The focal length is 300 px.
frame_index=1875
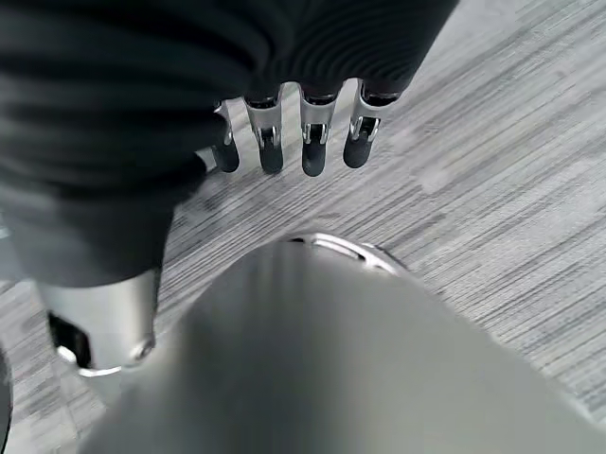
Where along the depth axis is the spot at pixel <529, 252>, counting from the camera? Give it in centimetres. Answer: 48
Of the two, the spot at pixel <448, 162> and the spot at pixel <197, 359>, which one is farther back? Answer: spot at pixel <448, 162>
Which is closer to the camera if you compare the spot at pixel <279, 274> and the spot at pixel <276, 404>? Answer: spot at pixel <276, 404>
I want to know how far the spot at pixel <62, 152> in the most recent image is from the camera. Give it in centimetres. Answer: 5
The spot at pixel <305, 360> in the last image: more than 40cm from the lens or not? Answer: Nope.
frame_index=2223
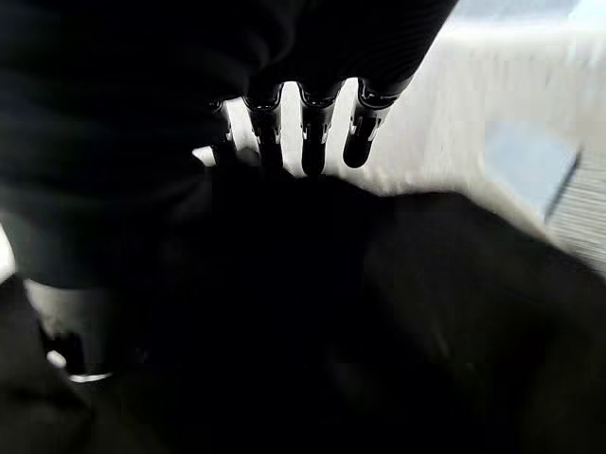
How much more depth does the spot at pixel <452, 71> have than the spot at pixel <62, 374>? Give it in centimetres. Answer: 26
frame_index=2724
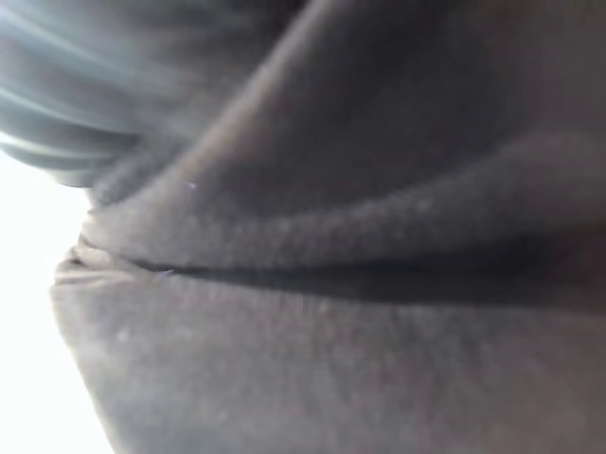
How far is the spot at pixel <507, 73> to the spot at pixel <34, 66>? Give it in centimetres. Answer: 13
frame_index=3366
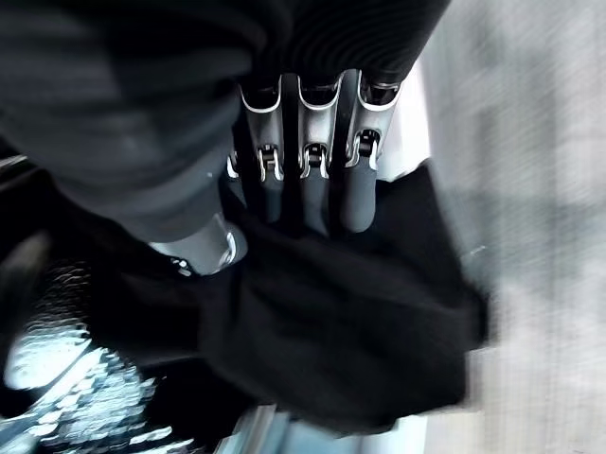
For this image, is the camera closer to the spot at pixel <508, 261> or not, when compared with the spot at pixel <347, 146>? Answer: Nope.
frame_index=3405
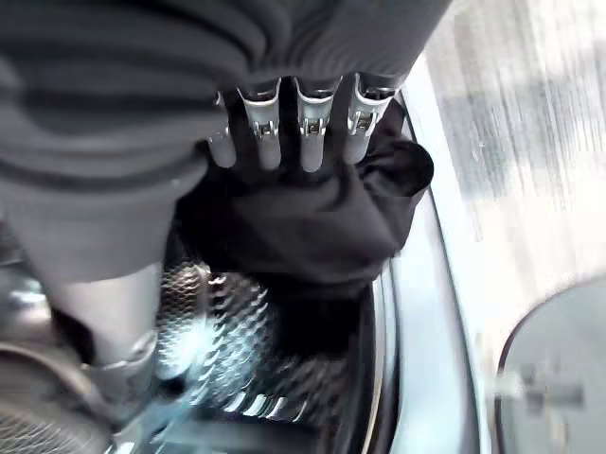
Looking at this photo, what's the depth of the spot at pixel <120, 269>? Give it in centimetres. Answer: 8
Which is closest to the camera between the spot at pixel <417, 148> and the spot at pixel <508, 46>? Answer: spot at pixel <417, 148>
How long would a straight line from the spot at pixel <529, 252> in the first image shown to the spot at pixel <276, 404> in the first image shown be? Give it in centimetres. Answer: 53
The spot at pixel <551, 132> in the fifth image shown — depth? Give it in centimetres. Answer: 37
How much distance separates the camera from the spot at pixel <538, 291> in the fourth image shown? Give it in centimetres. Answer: 34
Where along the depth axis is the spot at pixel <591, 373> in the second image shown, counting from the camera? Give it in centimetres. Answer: 9
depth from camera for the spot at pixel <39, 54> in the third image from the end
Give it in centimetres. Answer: 8
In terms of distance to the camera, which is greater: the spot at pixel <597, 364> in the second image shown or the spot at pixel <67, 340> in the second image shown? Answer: spot at pixel <597, 364> in the second image shown
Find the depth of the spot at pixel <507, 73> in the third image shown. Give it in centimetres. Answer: 8
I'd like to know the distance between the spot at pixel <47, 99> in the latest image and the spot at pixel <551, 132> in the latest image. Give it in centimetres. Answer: 50
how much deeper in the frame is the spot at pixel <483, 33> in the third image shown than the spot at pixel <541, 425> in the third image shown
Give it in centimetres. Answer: 4
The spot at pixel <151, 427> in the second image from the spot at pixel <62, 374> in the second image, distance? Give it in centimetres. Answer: 3
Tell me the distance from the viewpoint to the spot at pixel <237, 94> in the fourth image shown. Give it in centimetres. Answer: 7
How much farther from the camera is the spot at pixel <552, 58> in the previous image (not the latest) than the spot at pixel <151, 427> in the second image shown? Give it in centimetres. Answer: 20
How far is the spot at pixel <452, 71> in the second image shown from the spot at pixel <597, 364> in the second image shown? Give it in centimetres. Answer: 35
